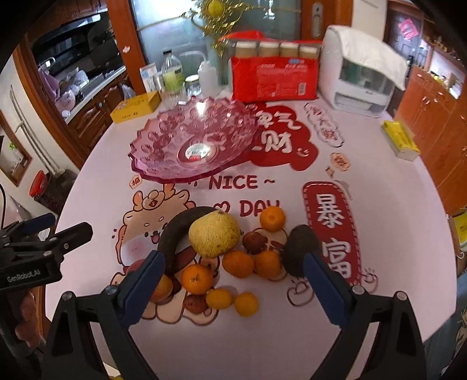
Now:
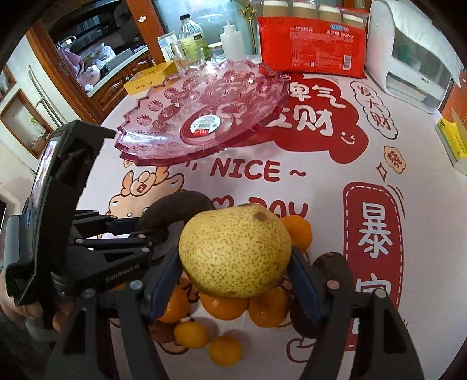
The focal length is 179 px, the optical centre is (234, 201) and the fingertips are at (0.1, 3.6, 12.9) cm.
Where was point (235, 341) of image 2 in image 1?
[252, 295]
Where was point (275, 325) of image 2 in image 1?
[276, 279]
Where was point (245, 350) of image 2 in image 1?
[260, 300]
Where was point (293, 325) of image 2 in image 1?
[288, 277]
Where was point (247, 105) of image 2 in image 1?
[227, 135]
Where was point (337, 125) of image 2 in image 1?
[294, 144]
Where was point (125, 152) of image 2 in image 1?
[144, 174]
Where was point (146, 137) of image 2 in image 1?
[152, 163]
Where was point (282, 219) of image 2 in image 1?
[263, 211]
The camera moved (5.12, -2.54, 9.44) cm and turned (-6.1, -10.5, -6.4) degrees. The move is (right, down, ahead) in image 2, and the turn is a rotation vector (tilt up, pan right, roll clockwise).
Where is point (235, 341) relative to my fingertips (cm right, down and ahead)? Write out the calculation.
In image 1: (252, 295)
Lens distortion: too large to triangulate
Depth by eye: about 13.1 cm
Right of the camera: about 0.2 cm
Down from the camera: about 13.3 cm
Offset = (right, down, depth) - fingertips = (0.2, 13.3, 13.1) - (0.1, 3.6, 12.9) = (0.1, 9.7, 0.2) cm
Would closing now pinch that exact spot? no
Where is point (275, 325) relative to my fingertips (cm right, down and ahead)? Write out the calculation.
In image 1: (276, 279)
Lens distortion: too large to triangulate
Depth by eye: about 12.7 cm
Right of the camera: about 3.7 cm
Down from the camera: about 11.0 cm
Offset = (right, down, depth) - fingertips = (3.7, 11.0, 12.7) - (0.1, 3.6, 12.9) = (3.6, 7.4, -0.2) cm
Would closing now pinch that exact spot? no
